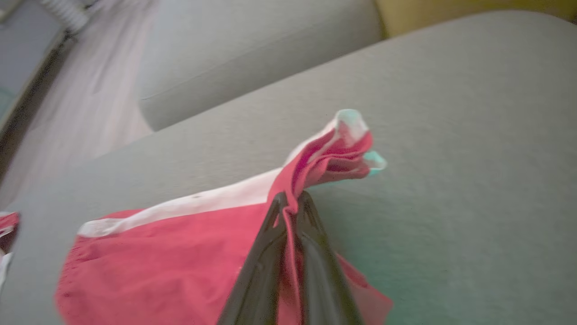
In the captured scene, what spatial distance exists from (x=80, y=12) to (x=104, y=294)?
3.655m

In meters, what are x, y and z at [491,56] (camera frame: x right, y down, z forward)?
(0.201, -0.123, 0.211)

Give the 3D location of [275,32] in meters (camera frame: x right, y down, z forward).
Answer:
(-0.025, -0.272, 0.404)

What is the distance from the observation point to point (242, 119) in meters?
0.282

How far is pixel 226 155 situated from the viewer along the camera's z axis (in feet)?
0.842

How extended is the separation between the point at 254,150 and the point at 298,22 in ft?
0.972

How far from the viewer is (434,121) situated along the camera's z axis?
0.196 m

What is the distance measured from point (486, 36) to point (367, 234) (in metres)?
0.254

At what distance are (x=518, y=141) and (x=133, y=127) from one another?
1.371 metres

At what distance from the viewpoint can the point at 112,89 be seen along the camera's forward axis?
1377 mm

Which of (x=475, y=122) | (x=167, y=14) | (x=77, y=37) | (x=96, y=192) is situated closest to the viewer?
(x=475, y=122)

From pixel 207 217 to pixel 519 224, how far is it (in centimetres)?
23.5

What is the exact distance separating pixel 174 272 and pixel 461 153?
0.818 ft

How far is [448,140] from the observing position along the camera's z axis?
0.604 feet

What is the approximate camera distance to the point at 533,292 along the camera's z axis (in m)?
0.129

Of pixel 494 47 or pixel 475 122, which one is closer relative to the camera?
pixel 475 122

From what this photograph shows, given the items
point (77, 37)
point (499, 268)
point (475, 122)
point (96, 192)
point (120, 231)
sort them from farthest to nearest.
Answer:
point (77, 37)
point (96, 192)
point (120, 231)
point (475, 122)
point (499, 268)

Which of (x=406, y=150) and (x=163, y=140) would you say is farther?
(x=163, y=140)

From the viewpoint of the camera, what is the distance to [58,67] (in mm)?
2045

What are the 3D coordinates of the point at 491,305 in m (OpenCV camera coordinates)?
(0.127, 0.078, 0.133)

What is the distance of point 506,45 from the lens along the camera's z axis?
0.700 feet

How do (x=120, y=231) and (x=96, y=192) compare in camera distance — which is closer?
(x=120, y=231)

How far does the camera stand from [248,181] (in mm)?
202
